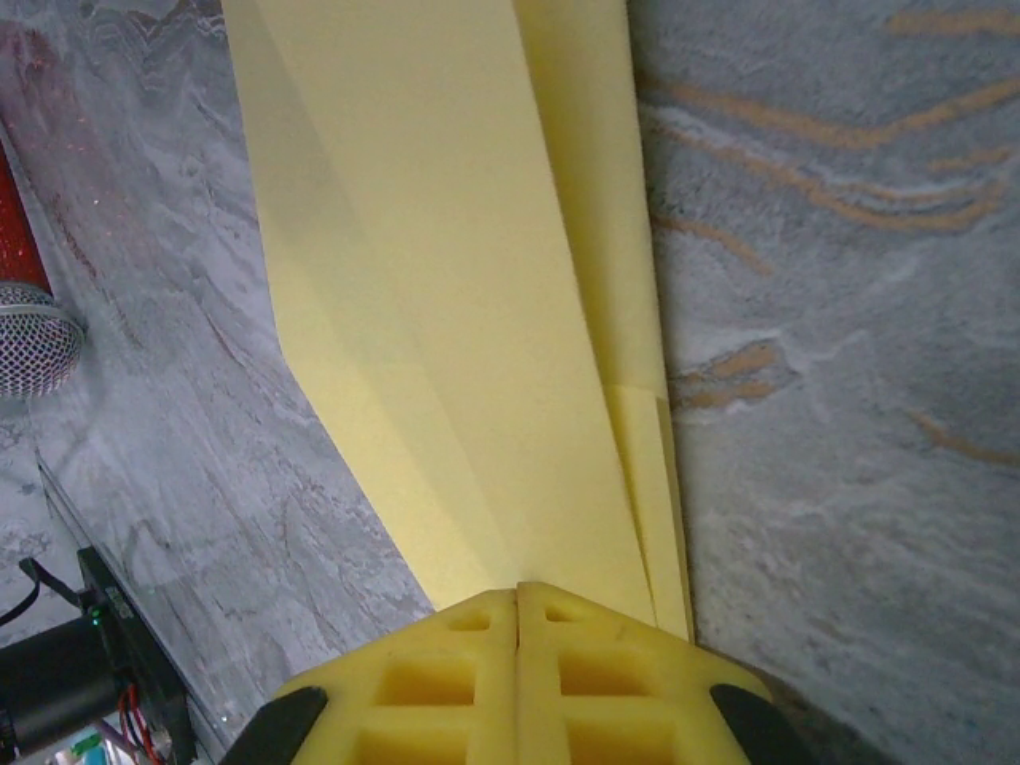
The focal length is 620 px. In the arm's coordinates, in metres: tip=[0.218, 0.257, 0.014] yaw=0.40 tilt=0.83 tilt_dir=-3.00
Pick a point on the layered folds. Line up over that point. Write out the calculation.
Layered folds: at (462, 287)
Where the gripper would land: (532, 610)
Error right in the image ≈ -0.009 m
Error up in the image ≈ 0.050 m
Image right, in the arm's axes = (cos(yaw), sin(yaw)) = (cos(0.40), sin(0.40)) = (0.921, 0.389)
Image up, in the arm's axes = (-sin(yaw), cos(yaw)) = (-0.389, 0.921)
Move = error right × image right + error up × image up = -0.009 × (0.921, 0.389) + 0.050 × (-0.389, 0.921) = (-0.028, 0.043) m
Goal = tip + move = (0.218, 0.257) + (-0.028, 0.043) = (0.190, 0.300) m
Length of the move = √((-0.028)² + 0.043²) = 0.051 m
Lined up before the move (within 0.02 m)? 0.051 ≥ 0.02, so no
